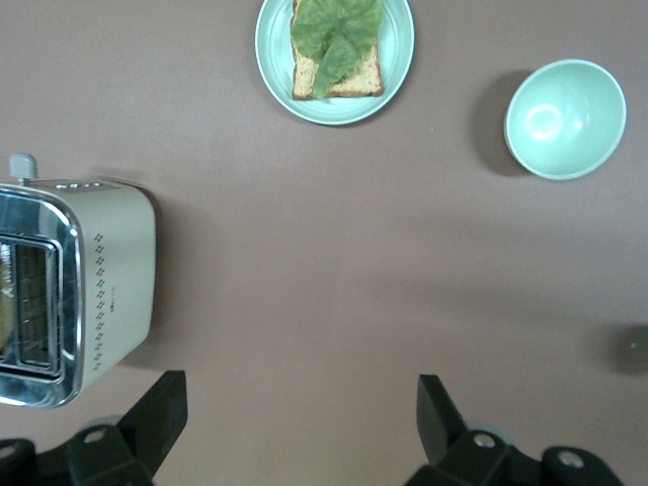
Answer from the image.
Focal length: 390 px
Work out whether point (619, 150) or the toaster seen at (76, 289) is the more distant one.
point (619, 150)
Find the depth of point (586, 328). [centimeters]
56.1
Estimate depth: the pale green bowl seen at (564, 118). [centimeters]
49.7
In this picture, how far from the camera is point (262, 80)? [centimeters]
52.3
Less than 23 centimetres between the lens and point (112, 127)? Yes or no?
no
